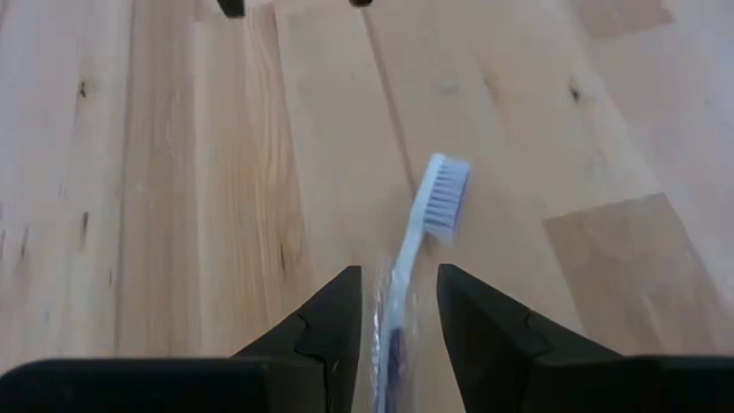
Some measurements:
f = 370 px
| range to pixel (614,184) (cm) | 13.9 |
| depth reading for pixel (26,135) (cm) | 17.8 |
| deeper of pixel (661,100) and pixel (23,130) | pixel (23,130) |
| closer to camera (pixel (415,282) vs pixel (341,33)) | pixel (415,282) |
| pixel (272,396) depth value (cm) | 3.5 |
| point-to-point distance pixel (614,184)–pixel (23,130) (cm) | 26.6 |
